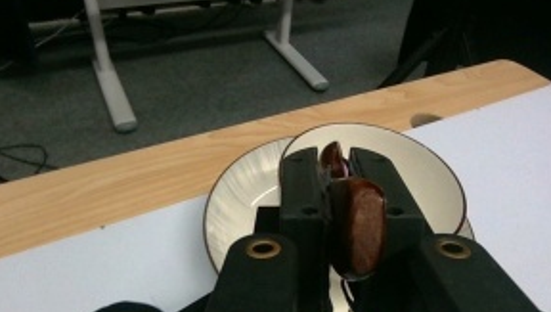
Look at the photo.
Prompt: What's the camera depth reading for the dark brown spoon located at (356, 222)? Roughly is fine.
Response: 8 cm

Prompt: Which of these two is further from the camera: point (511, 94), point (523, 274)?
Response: Point (511, 94)

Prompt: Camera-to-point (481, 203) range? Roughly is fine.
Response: 34 cm

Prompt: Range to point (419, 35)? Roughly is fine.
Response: 159 cm

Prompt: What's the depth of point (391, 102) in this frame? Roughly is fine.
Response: 49 cm

